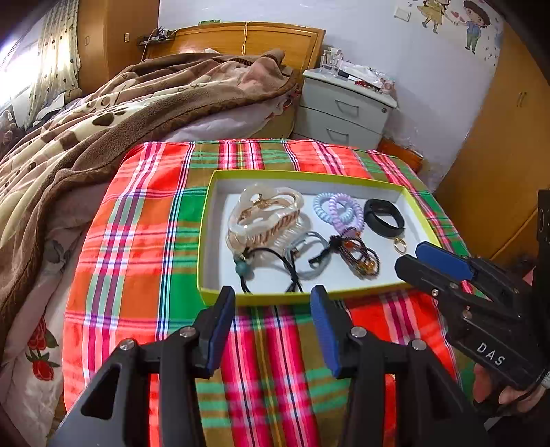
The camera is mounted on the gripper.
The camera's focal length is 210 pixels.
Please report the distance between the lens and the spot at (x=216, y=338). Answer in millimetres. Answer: 77 millimetres
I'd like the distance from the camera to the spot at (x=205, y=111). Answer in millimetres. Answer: 434 millimetres
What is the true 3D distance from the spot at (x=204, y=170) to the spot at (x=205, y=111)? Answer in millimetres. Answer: 275 millimetres
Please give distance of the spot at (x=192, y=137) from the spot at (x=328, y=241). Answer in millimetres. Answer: 389 millimetres
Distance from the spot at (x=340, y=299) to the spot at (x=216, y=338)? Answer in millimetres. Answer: 139 millimetres
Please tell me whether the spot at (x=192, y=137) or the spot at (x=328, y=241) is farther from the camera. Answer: the spot at (x=192, y=137)
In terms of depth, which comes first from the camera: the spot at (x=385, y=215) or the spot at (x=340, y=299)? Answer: the spot at (x=340, y=299)
